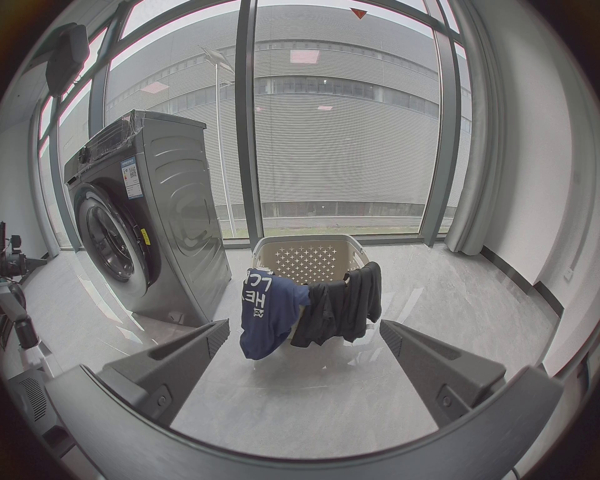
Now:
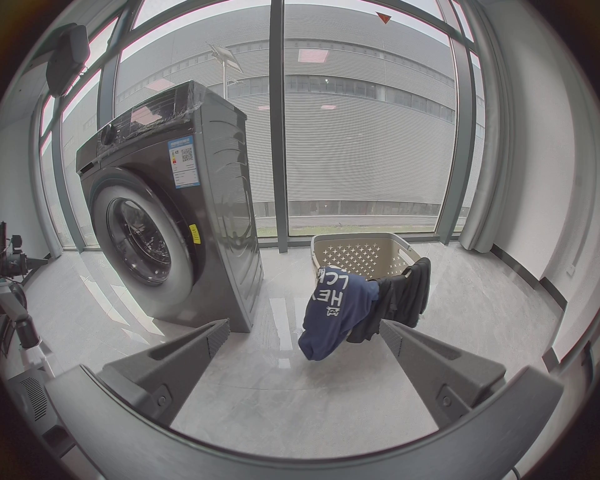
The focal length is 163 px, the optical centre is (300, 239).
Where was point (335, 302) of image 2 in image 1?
[258, 303]
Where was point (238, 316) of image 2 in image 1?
[192, 312]
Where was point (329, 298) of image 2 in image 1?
[255, 300]
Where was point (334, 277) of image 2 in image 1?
[257, 278]
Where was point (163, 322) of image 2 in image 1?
[140, 316]
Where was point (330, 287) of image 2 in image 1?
[254, 289]
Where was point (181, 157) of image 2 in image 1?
[129, 174]
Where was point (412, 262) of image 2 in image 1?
[363, 267]
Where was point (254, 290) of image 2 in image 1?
[215, 288]
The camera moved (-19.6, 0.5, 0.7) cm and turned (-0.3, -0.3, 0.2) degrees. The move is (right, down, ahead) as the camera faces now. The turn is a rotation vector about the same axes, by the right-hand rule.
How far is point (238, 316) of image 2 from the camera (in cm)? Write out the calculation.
Match in image 1: (192, 312)
Lens distortion: too large to triangulate
Depth by eye ≈ 54.0 cm
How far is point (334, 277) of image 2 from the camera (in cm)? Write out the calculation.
Match in image 1: (257, 278)
Lens distortion: small
Corrected for the turn = (257, 278) rotated by (0.3, 0.3, -0.2) degrees = (258, 277)
Disparity in x = 258 − 334 = -76 px
Pixels from centre = 258 − 300 = -42 px
Depth = (focal length × move right − pixels from centre × move ahead) ÷ disparity = (163 × (-19.6) − (-42) × 0.7) ÷ (-76) = (-3194.8 − (-29.4)) ÷ (-76) = -3165.4 ÷ (-76) = 41.6 cm
